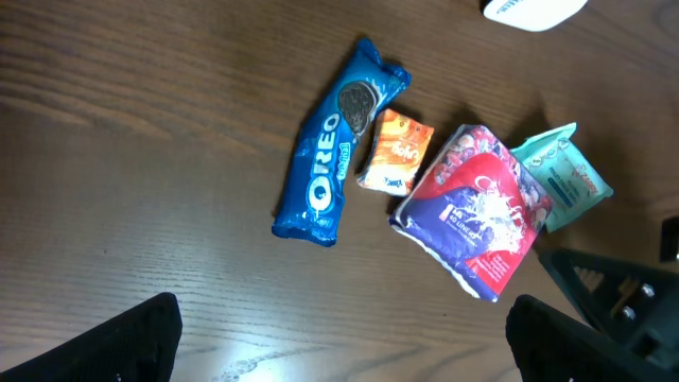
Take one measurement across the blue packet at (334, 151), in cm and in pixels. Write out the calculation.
True size ≈ 18.7 cm
Edges: (294, 238), (379, 55)
Size in pixels = √((379 - 294)² + (238 - 55)²) = 202 px
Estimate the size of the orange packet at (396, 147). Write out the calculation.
True size ≈ 7.0 cm
Edges: (381, 190), (407, 118)
Size in pixels = √((407 - 381)² + (190 - 118)²) = 77 px
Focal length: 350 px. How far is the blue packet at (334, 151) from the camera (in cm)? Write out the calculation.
Depth = focal length × true size / size in pixels = 350 × 18.7 / 202 = 32.4 cm
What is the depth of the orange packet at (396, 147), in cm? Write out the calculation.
Depth = focal length × true size / size in pixels = 350 × 7.0 / 77 = 31.8 cm
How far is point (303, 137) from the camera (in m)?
0.308
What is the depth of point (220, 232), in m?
0.310
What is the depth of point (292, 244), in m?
0.330
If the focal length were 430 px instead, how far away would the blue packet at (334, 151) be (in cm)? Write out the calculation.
Depth = focal length × true size / size in pixels = 430 × 18.7 / 202 = 39.8 cm
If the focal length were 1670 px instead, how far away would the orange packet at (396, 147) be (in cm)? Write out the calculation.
Depth = focal length × true size / size in pixels = 1670 × 7.0 / 77 = 151.8 cm
